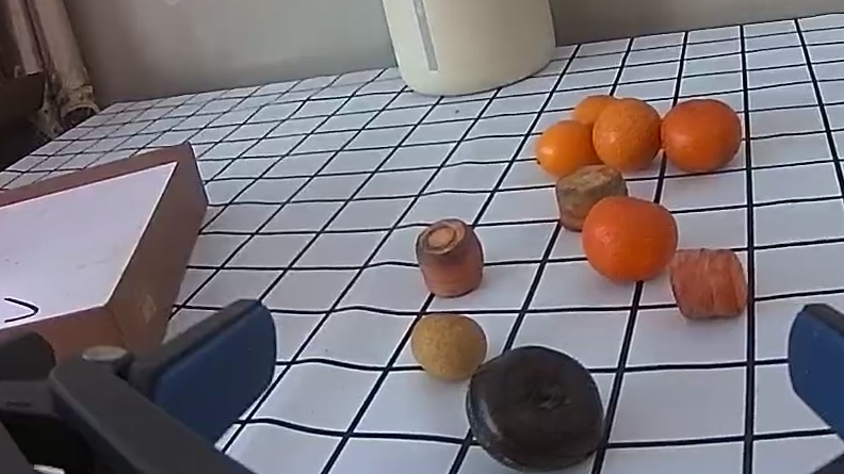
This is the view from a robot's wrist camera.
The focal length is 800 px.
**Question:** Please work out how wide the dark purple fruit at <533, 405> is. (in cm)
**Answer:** 4.2 cm

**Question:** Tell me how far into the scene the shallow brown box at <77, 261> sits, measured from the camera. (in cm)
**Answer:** 44.3 cm

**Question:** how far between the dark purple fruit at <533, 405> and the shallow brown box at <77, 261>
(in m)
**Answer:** 0.360 m

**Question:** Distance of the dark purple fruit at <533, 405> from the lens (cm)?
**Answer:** 23.2 cm

